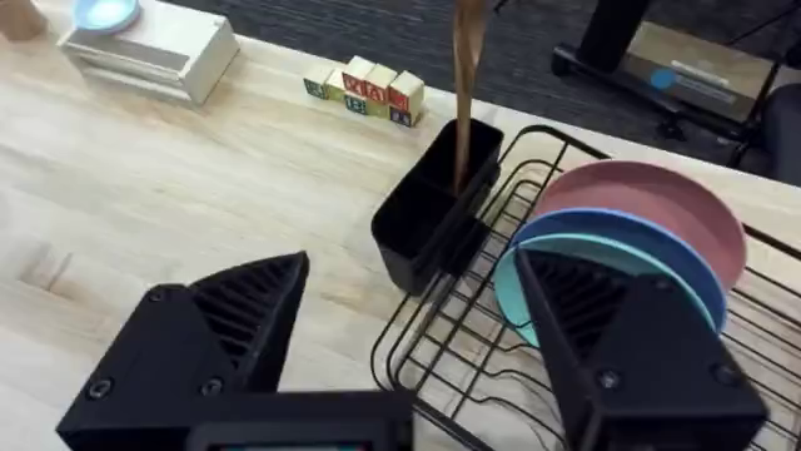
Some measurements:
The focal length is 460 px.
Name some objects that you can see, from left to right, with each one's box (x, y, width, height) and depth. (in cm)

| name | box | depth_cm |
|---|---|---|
| white wooden box | [59, 0, 180, 104] | 57.8 |
| wooden alphabet block | [304, 66, 29, 33] | 58.8 |
| wooden alphabet block | [325, 69, 20, 34] | 58.3 |
| wooden alphabet block | [343, 56, 32, 40] | 55.0 |
| wooden alphabet block | [344, 91, 24, 24] | 58.7 |
| wooden alphabet block | [365, 64, 32, 40] | 54.5 |
| wooden alphabet block | [367, 98, 22, 21] | 58.2 |
| black wire dish rack | [370, 125, 431, 326] | 44.9 |
| black utensil holder | [372, 119, 131, 177] | 49.7 |
| wooden alphabet block | [389, 71, 35, 48] | 53.7 |
| wooden alphabet block | [389, 105, 29, 23] | 57.6 |
| wooden spatula | [453, 0, 33, 195] | 39.0 |
| blue plate | [493, 233, 222, 113] | 43.8 |
| blue plate | [512, 208, 215, 125] | 35.2 |
| pink plate | [533, 160, 213, 131] | 39.2 |

